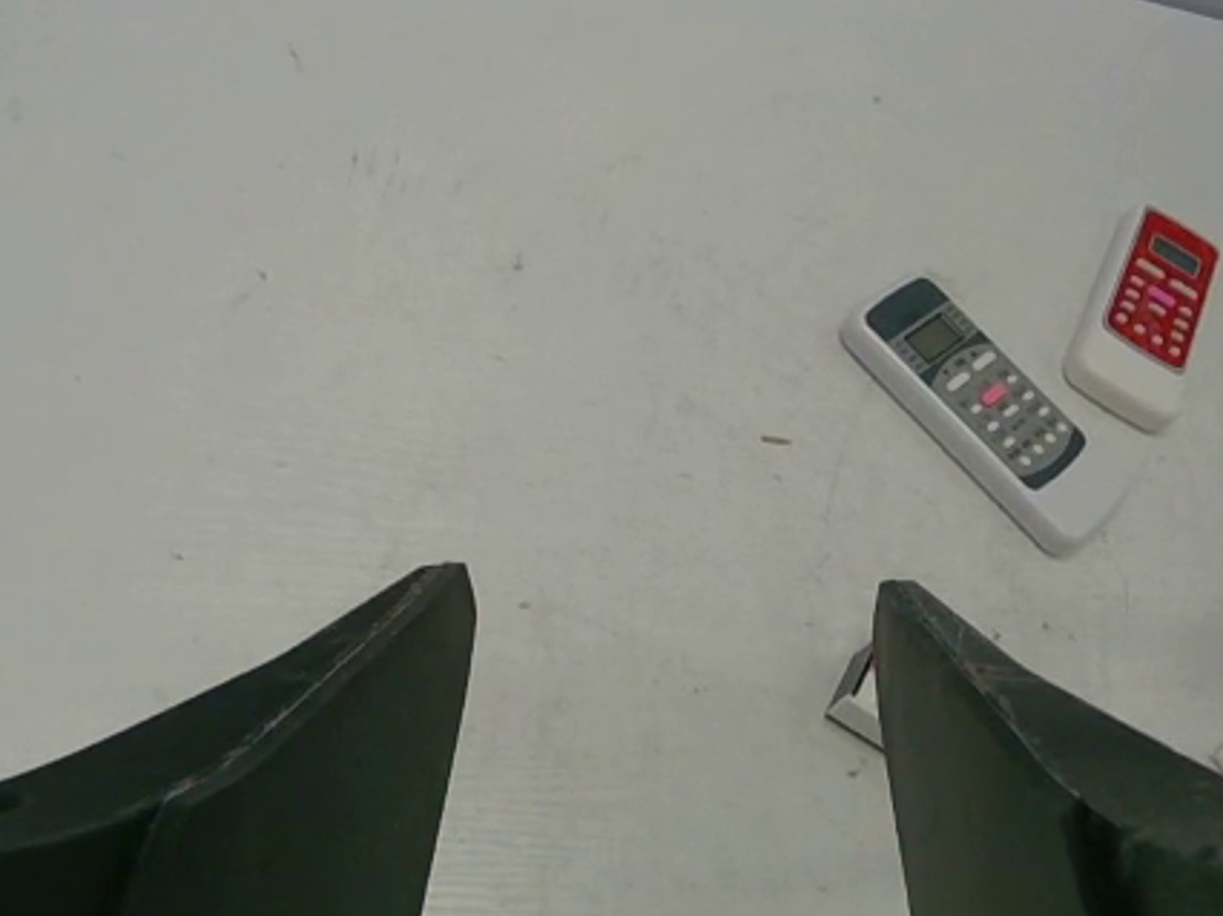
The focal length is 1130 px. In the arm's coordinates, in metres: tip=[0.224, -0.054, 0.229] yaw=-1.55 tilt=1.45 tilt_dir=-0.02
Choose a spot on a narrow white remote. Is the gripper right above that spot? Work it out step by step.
Narrow white remote: pixel (957, 383)
Spot straight below the gripper: (466, 905)
Offset right in the image ≈ 0.169 m
Offset up in the image ≈ 0.211 m
Image right, in the arm's axes = (cos(yaw), sin(yaw)) = (cos(-1.55), sin(-1.55)) = (0.021, -1.000)
Image up, in the arm's axes = (-sin(yaw), cos(yaw)) = (1.000, 0.021)
Move = offset right × image right + offset up × image up = 0.169 × (0.021, -1.000) + 0.211 × (1.000, 0.021) = (0.215, -0.165) m
New position = tip + move = (0.224, -0.054) + (0.215, -0.165) = (0.439, -0.219) m
Distance to move = √(0.215² + (-0.165)²) = 0.271 m
Lined up (within 0.02 m)? 0.271 ≥ 0.02, so no
